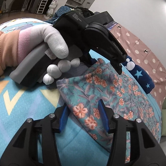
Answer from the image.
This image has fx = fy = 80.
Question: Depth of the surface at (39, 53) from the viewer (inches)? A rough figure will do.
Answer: 4 inches

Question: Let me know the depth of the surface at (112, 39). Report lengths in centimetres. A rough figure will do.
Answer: 10 centimetres

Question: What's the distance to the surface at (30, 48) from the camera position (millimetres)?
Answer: 84 millimetres

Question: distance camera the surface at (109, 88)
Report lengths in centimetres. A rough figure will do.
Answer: 17 centimetres

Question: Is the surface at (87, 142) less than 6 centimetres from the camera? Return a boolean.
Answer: False

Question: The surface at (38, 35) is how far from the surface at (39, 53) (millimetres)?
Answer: 26 millimetres

